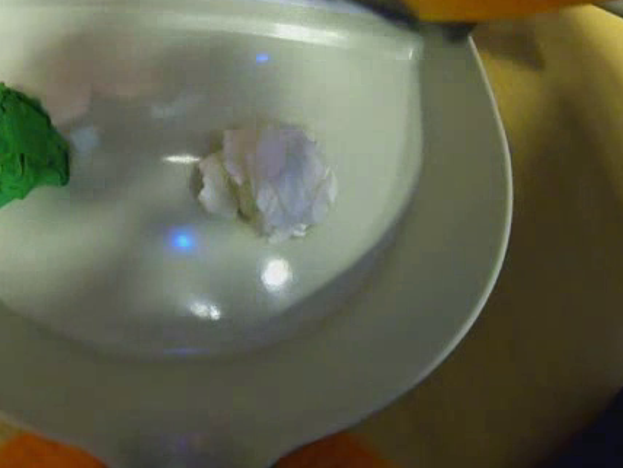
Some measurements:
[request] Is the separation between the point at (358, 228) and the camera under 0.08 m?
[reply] No
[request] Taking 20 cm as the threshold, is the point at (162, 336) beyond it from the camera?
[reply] No
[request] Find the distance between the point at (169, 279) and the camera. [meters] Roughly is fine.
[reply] Roughly 0.15 m
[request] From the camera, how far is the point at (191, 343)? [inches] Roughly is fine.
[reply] Roughly 6 in
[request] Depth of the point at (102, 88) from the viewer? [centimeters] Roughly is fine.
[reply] Roughly 14 cm
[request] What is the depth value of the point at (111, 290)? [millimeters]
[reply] Roughly 145 mm
